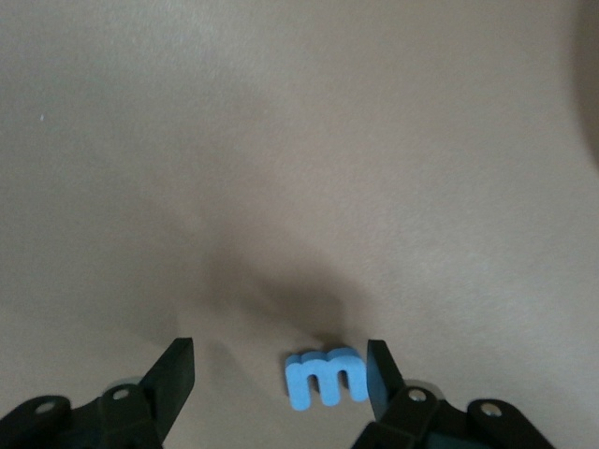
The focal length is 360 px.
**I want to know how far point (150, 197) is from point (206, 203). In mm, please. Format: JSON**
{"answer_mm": 24}

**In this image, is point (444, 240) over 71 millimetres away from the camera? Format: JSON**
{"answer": true}

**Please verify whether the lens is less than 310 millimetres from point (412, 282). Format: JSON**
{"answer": true}

